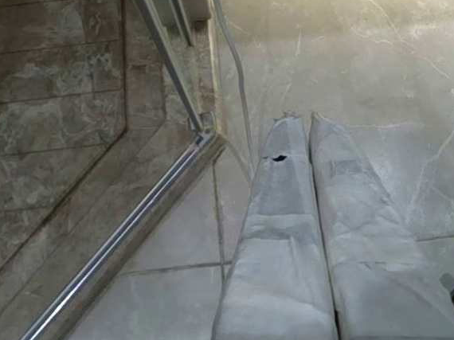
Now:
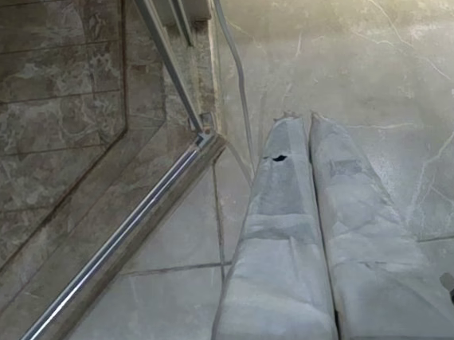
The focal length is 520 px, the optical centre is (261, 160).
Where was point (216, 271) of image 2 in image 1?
[216, 270]
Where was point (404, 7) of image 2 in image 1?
[403, 7]
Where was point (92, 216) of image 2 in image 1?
[92, 215]
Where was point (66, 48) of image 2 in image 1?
[66, 48]
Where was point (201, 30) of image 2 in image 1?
[201, 30]
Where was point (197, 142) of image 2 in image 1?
[197, 141]
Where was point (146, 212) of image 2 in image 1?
[146, 212]
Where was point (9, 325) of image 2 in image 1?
[9, 324]
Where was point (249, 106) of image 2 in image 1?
[249, 106]
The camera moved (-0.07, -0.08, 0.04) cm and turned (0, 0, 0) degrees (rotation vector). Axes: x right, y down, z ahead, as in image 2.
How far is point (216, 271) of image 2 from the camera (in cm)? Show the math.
Match in image 1: (216, 270)
Lens distortion: small
Without the rotation = (216, 270) rotated by (0, 0, 0) degrees = (216, 270)
Disparity in y = 270 − 271 = -1 px, too small to triangulate
Depth ≈ 70.0 cm
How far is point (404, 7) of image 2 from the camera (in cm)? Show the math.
Match in image 1: (403, 7)
Lens distortion: small
Without the rotation = (403, 7) rotated by (0, 0, 0) degrees = (403, 7)
Disparity in x = 403 − 404 = -1 px, too small to triangulate
Depth ≈ 79.5 cm
